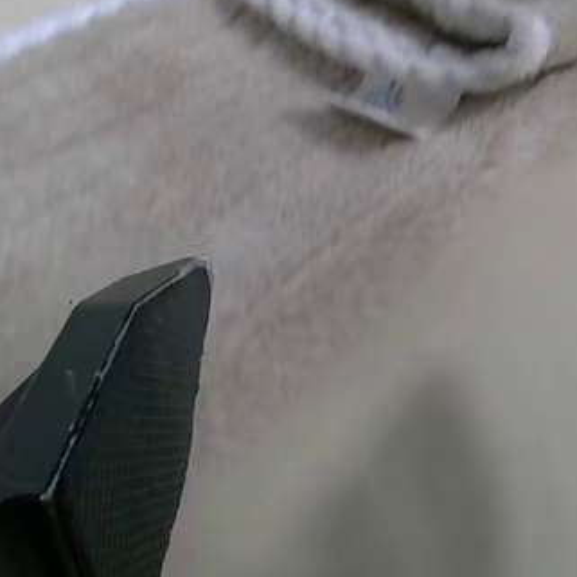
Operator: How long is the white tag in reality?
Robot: 2.5 centimetres
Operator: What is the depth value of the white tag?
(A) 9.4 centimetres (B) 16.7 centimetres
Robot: B
